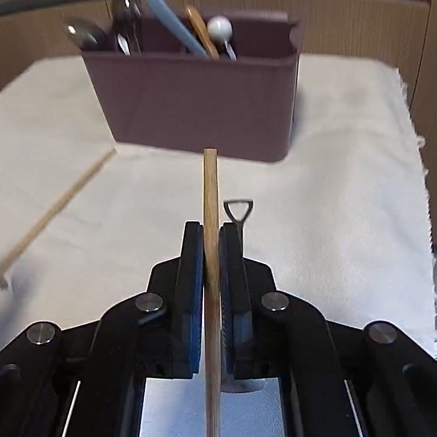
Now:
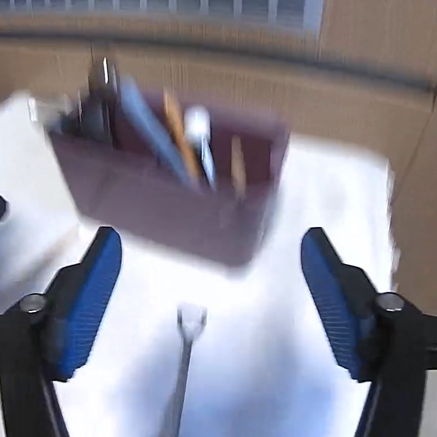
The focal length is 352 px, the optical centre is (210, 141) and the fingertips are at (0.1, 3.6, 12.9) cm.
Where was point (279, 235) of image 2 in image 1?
[307, 128]
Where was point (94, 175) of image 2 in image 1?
[130, 84]
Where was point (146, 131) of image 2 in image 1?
[175, 24]
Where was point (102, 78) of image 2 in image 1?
[123, 4]
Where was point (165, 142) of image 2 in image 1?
[192, 37]
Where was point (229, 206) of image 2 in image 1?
[262, 78]
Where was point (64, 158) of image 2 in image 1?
[98, 77]
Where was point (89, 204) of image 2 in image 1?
[124, 121]
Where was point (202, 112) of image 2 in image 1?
[221, 14]
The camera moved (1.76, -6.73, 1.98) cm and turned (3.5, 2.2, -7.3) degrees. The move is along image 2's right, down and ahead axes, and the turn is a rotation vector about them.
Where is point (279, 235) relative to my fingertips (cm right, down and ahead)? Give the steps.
In image 1: (307, 128)
Lens distortion: small
With the camera's turn undone = (307, 128) rotated by (-3.5, -2.2, 7.3) degrees = (292, 161)
Parallax in y = 161 − 235 = -74 px
Pixels from centre = 161 − 141 = 20 px
Depth = (focal length × move down − pixels from centre × move ahead) / parallax = (352 × (-6.73) − 20 × 1.98) / (-74) = (-2368.96 − 39.6) / (-74) = -2408.56 / (-74) = 32.5 cm
Right of the camera ≈ 6.6 cm
Down from the camera ≈ 9.0 cm
Offset = (right, down, depth) − fingertips = (6.6, 9.0, 32.5) − (0.1, 3.6, 12.9) = (6.5, 5.4, 19.6) cm
Between the fingers? no
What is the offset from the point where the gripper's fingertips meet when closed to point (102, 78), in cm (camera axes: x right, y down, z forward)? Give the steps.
In image 1: (123, 4)
Lens distortion: too large to triangulate
Depth by eye ≈ 31.0 cm
Right of the camera ≈ -9.9 cm
Down from the camera ≈ -5.8 cm
Offset = (right, down, depth) − fingertips = (-9.9, -5.8, 31.0) − (0.1, 3.6, 12.9) = (-10.0, -9.4, 18.1) cm
Between the fingers? no
